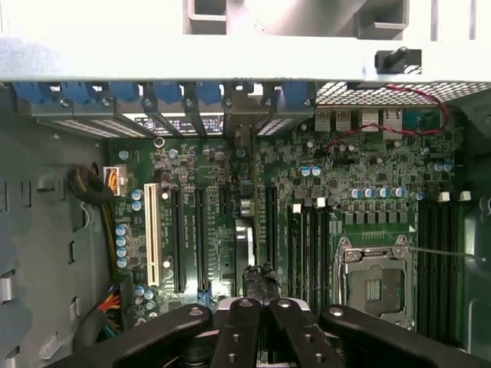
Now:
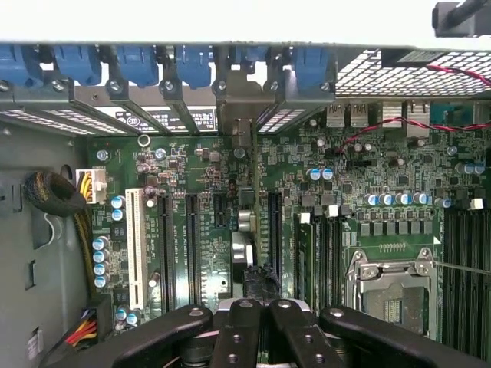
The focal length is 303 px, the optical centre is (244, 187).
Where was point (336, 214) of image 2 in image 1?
[323, 205]
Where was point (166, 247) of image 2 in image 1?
[178, 233]
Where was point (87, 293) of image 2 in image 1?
[109, 272]
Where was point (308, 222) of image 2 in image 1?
[299, 212]
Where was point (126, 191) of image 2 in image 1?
[145, 185]
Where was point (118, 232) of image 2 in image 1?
[137, 221]
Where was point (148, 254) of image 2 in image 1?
[162, 239]
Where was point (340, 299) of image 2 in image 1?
[327, 279]
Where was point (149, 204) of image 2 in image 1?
[164, 196]
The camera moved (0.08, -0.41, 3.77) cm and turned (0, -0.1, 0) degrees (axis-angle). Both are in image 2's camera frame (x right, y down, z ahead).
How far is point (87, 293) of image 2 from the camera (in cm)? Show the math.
In image 1: (109, 272)
Lens distortion: small
Corrected for the turn = (109, 272) rotated by (0, 0.1, 0) degrees = (110, 272)
Parallax in x = 110 − 87 = 23 px
Pixels from centre = 110 − 244 = -134 px
Depth = (focal length × move right − pixels from centre × move ahead) ÷ parallax = (303 × 0.08 − (-134) × 3.77) ÷ 23 = (24.24 − (-505.18)) ÷ 23 = 529.42 ÷ 23 = 23.0 cm
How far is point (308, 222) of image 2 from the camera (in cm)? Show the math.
In image 1: (299, 212)
Lens distortion: small
Corrected for the turn = (299, 212) rotated by (0, 0.1, 0) degrees = (300, 212)
Parallax in y = 212 − 222 = -10 px
Pixels from centre = 212 − 187 = 25 px
Depth = (focal length × move down − pixels from centre × move ahead) ÷ parallax = (303 × (-0.41) − 25 × 3.77) ÷ (-10) = (-124.23 − 94.25) ÷ (-10) = -218.48 ÷ (-10) = 21.8 cm
